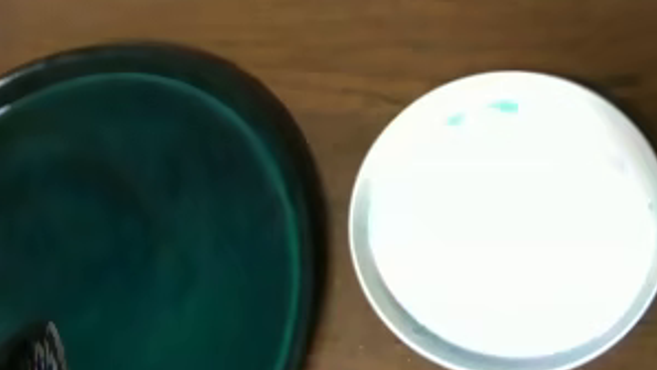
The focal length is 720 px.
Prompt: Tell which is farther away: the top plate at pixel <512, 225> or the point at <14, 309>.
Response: The point at <14, 309> is deeper.

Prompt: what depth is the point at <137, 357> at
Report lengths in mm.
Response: About 472 millimetres from the camera.

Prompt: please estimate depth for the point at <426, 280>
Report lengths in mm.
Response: 428 millimetres or so.

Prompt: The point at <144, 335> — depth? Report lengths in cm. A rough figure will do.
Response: Roughly 47 centimetres from the viewpoint.

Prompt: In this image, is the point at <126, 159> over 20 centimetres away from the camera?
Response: yes

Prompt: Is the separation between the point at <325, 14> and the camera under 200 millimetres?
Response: no

